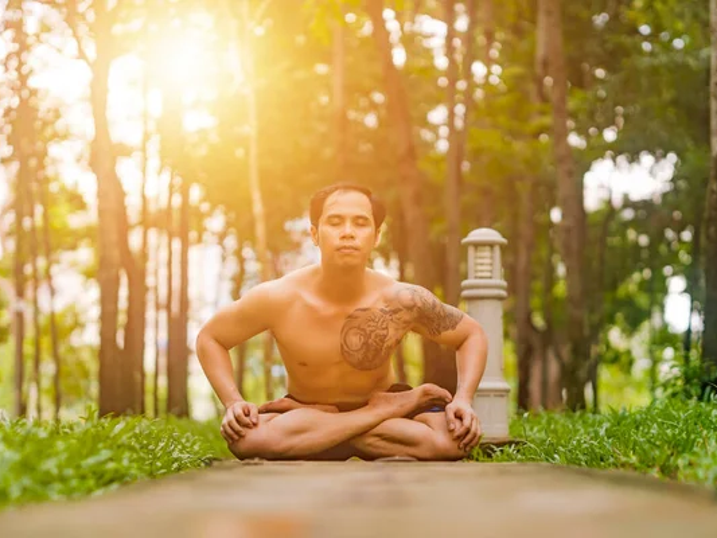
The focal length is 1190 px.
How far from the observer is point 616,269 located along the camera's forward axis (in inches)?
954

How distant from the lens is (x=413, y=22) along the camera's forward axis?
1992 cm

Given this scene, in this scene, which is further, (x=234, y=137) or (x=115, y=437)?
(x=234, y=137)

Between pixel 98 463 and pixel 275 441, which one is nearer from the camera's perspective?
pixel 98 463

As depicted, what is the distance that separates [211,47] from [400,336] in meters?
12.9

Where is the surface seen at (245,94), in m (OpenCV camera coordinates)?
(-1.93, -2.97, 20.29)

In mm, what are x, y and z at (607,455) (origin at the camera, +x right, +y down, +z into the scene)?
(1274, 954, 6093)

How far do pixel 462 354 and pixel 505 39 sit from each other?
54.0 ft

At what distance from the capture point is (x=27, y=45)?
802 inches

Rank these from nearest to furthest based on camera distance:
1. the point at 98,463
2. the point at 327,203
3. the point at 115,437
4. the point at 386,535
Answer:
the point at 386,535 < the point at 98,463 < the point at 115,437 < the point at 327,203

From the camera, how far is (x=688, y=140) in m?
19.5

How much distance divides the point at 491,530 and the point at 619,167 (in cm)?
1896

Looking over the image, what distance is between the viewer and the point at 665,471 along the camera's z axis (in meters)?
5.21

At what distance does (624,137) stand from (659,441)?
14.4m

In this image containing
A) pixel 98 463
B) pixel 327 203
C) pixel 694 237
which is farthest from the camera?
pixel 694 237

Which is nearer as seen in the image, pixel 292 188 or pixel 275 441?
pixel 275 441

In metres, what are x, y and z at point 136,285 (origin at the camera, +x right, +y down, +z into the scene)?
(-3.20, 0.24, 17.13)

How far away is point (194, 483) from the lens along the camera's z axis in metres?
4.43

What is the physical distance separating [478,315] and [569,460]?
2.91 meters

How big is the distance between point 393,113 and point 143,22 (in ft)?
12.8

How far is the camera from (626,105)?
20.5 meters

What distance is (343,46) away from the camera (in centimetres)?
2011

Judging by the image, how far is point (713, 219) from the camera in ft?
34.0
